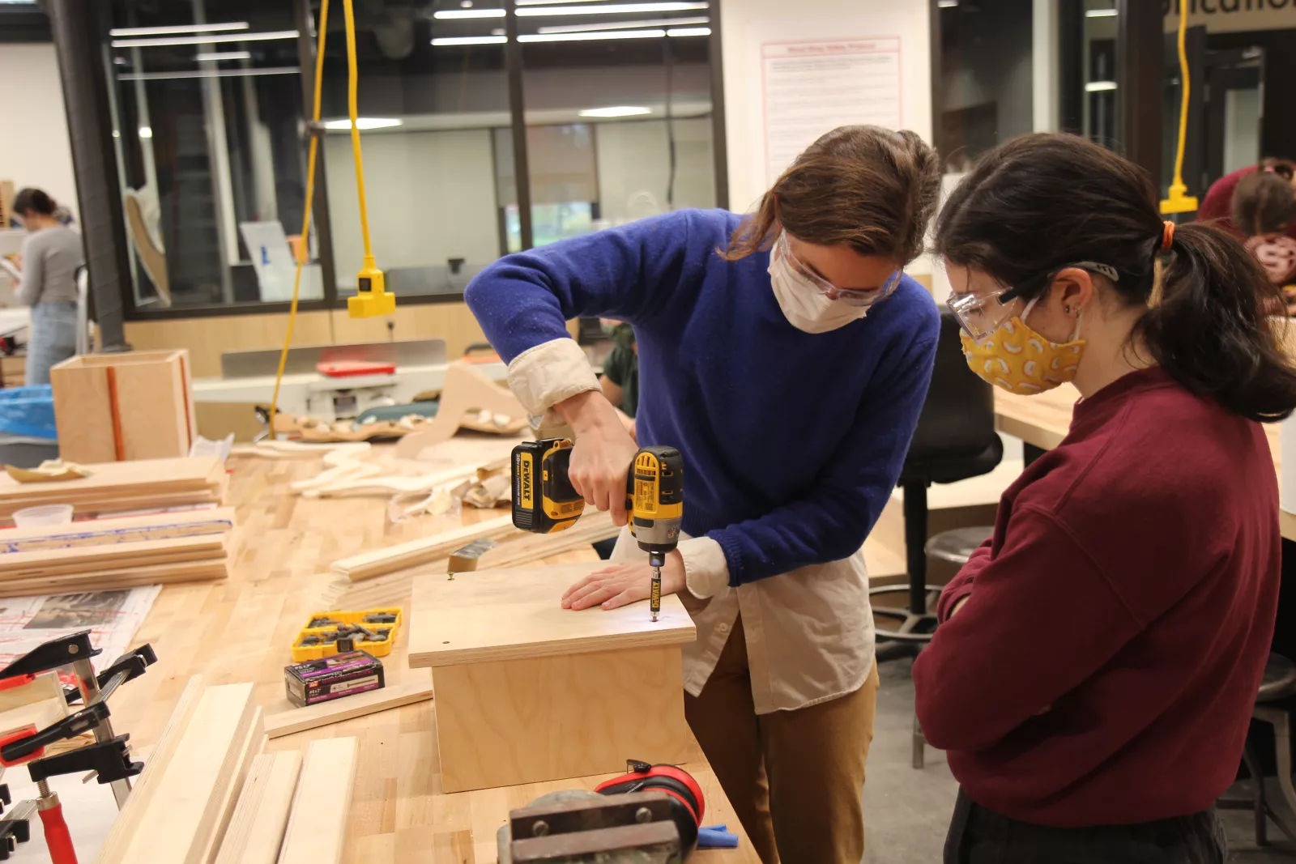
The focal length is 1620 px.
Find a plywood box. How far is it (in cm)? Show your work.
Position in the image: (547, 678)
Endpoints: (410, 652), (682, 704)
Span in the image = √((682 − 410)² + (704 − 652)²) = 277 px
Physical span ≈ 30.4 cm
Distance = focal length × physical span / span in the image = 1620 × 30.4 / 277 = 177.8 cm
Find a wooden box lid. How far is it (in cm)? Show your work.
Position in the image: (526, 618)
Endpoints: (410, 615), (692, 621)
Span in the image = √((692 − 410)² + (621 − 615)²) = 282 px
Physical span ≈ 31.4 cm
Distance = focal length × physical span / span in the image = 1620 × 31.4 / 282 = 180.4 cm
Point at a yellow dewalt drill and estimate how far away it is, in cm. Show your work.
Position in the image: (568, 505)
Endpoints: (513, 474), (682, 518)
Span in the image = √((682 − 513)² + (518 − 474)²) = 175 px
Physical span ≈ 19.5 cm
Distance = focal length × physical span / span in the image = 1620 × 19.5 / 175 = 180.5 cm
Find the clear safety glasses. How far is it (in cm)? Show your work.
Position in the image: (1002, 297)
Endpoints: (958, 319), (1108, 265)
Span in the image = √((1108 − 958)² + (319 − 265)²) = 159 px
Physical span ≈ 16.4 cm
Distance = focal length × physical span / span in the image = 1620 × 16.4 / 159 = 167.1 cm
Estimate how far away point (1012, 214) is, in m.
1.576
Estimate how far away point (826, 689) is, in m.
2.069
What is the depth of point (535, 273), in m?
1.963
